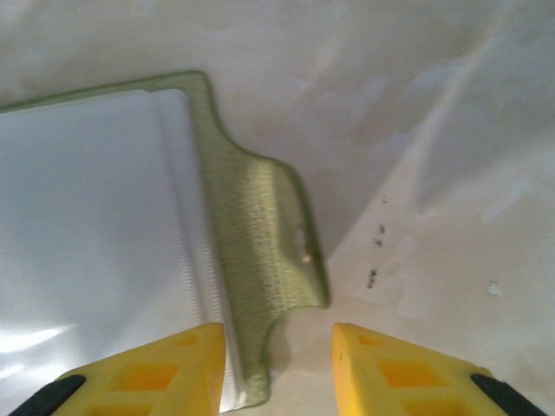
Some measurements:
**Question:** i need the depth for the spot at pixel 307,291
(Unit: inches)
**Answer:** 4.3

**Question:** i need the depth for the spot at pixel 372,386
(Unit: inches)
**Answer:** 2.4

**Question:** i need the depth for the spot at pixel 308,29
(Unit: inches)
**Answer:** 4.1

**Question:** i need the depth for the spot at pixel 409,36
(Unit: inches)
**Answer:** 4.1

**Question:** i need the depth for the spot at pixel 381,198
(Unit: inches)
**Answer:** 4.2

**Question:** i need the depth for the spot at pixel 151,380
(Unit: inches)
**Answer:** 2.8

